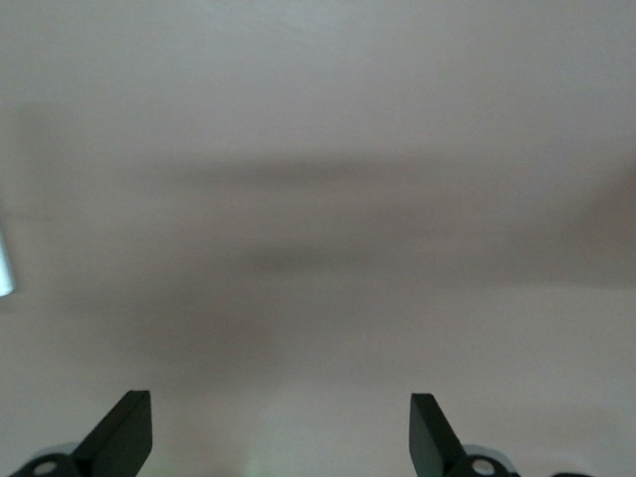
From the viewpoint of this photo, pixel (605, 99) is 49.8 centimeters away.
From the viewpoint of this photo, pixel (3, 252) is 51.1 centimeters away.
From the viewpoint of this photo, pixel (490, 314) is 58.8 centimeters away.
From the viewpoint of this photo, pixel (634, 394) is 65.5 centimeters away.
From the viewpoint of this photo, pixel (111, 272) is 53.0 centimeters away.
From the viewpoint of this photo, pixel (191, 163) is 49.1 centimeters away.
